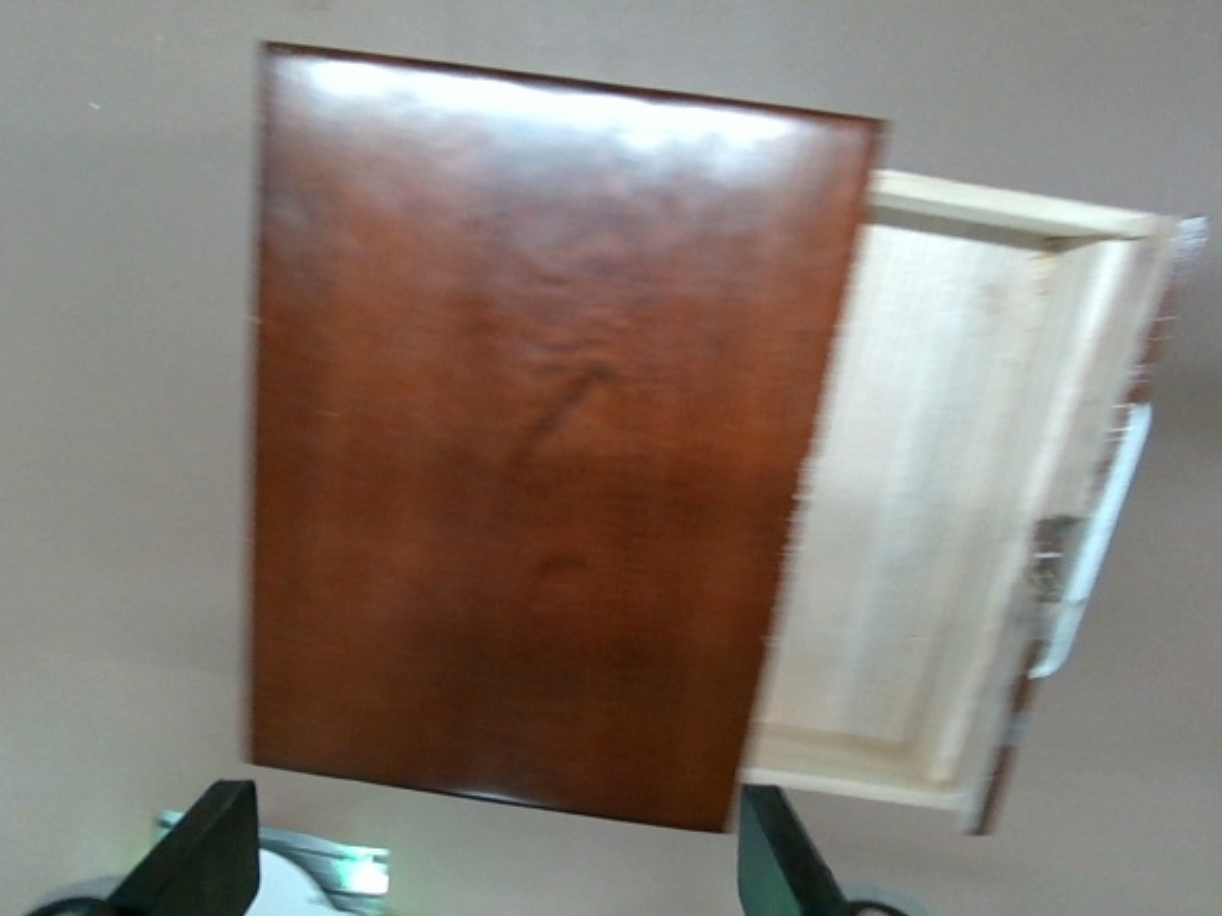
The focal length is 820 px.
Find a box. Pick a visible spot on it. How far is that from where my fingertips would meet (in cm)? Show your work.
Where the fingertips would meet: pixel (501, 803), depth: about 16.4 cm
Box: pixel (547, 423), depth: about 36.4 cm
Ahead = object depth - fingertip depth = 36.4 - 16.4 = 20.0 cm
Right of the fingertips: about 0.8 cm
Down from the fingertips: about -9.4 cm
Distance = sqrt(ahead^2 + right^2 + down^2) = sqrt(20.0^2 + 0.8^2 + (-9.4)^2) = 22.1 cm
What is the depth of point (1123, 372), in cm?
37.4
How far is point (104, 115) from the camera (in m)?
0.540
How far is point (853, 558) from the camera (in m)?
0.468
